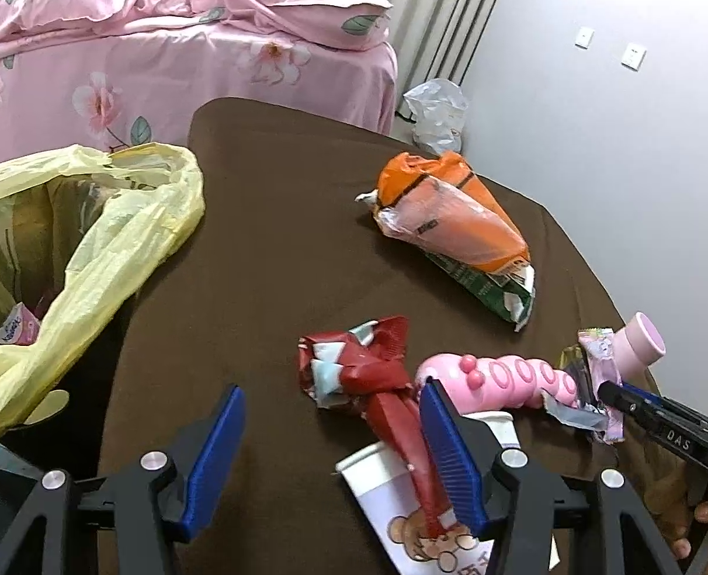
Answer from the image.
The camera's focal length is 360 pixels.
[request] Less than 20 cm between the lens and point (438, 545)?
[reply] Yes.
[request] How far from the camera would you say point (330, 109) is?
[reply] 49.5 cm.
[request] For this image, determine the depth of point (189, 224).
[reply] 18.2 cm.
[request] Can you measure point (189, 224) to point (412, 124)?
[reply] 219.2 cm.
